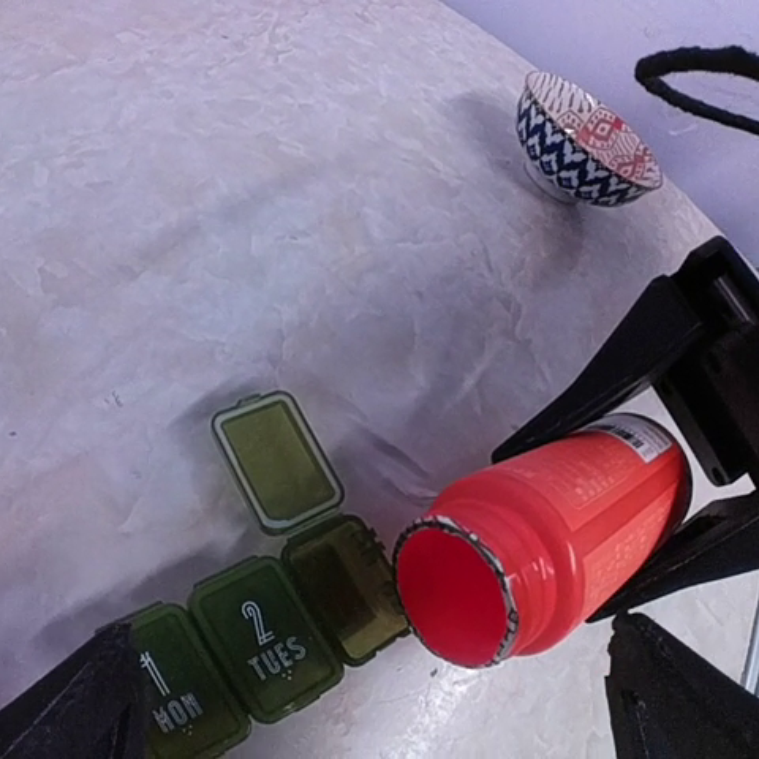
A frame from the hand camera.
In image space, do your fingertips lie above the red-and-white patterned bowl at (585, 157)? No.
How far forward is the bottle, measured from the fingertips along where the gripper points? 2.6 centimetres.
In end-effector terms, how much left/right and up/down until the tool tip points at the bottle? Right: 3.1 centimetres; up: 0.1 centimetres.
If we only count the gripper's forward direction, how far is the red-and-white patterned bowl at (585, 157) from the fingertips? 26.1 centimetres.
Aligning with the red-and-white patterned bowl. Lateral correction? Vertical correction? Right: 12.8 centimetres; up: 7.5 centimetres.
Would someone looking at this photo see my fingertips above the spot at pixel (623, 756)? Yes.
